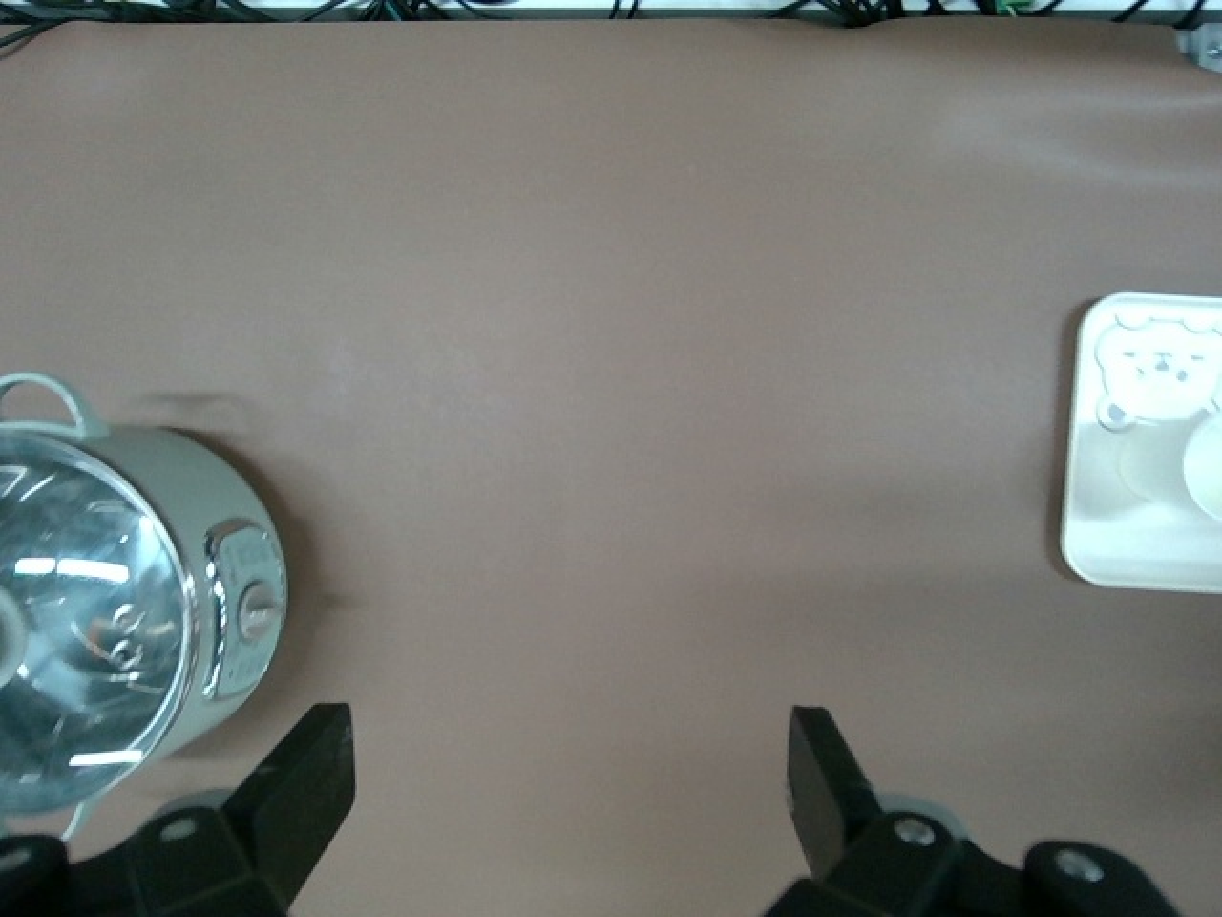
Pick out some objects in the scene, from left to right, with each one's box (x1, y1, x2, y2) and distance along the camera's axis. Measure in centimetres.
1. electric pot with lid: [0, 373, 286, 820]; 52.1 cm
2. white plastic tray: [1062, 292, 1222, 592]; 56.3 cm

